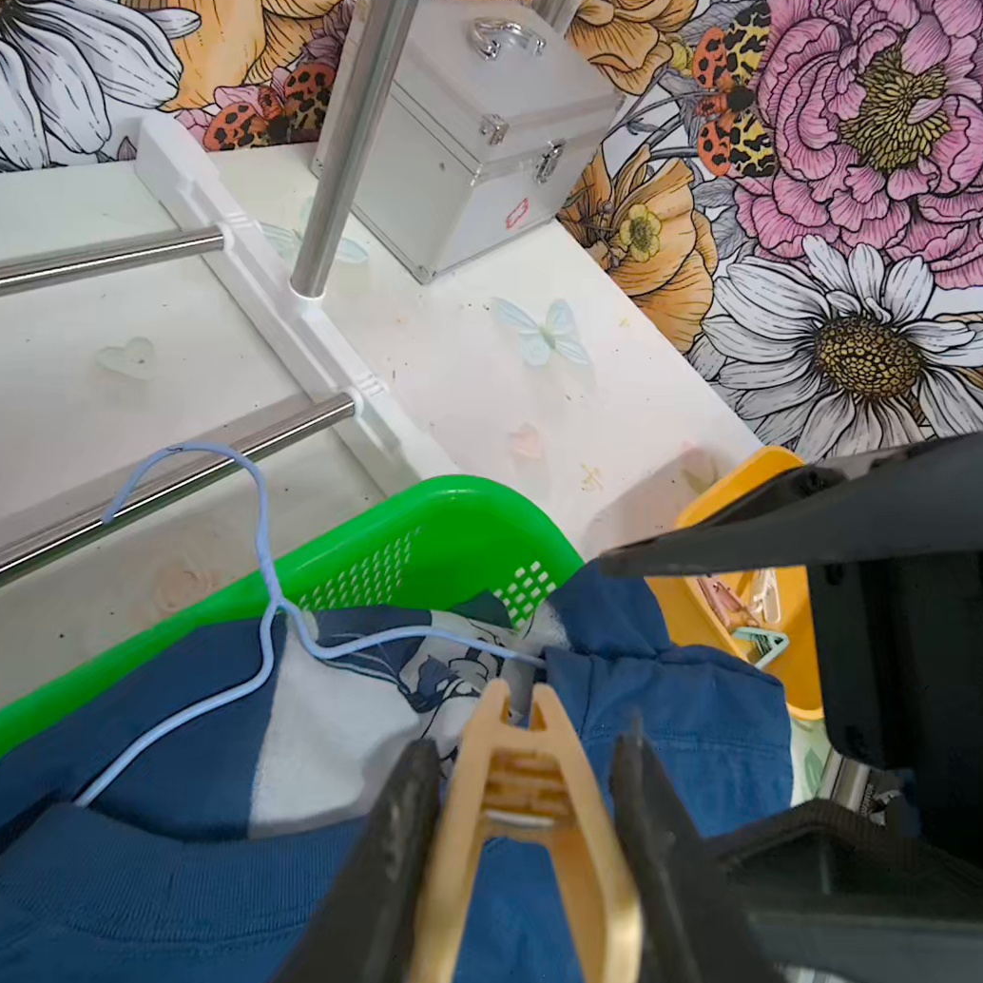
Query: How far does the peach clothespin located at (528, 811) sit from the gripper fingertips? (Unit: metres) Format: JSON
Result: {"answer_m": 0.006}
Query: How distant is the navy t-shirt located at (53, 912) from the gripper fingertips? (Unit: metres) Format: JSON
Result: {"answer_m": 0.176}
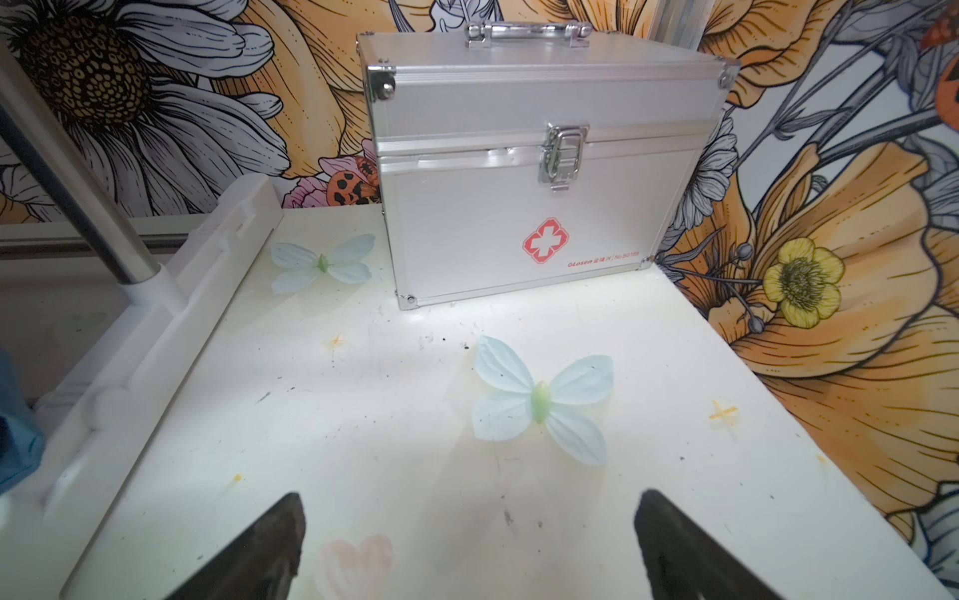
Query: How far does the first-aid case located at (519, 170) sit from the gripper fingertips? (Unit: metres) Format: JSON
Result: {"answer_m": 0.206}
